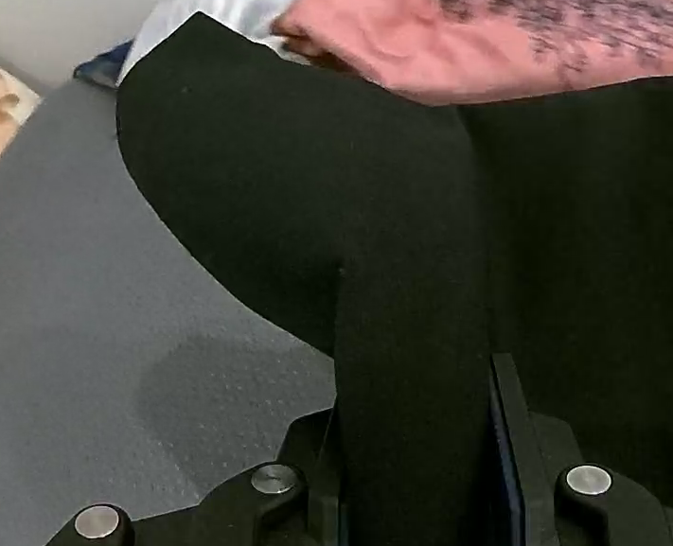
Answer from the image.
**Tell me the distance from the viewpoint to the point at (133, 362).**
That's 263 mm.

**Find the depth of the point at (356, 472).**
Estimated at 91 mm.

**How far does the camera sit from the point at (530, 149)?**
Roughly 158 mm from the viewpoint.

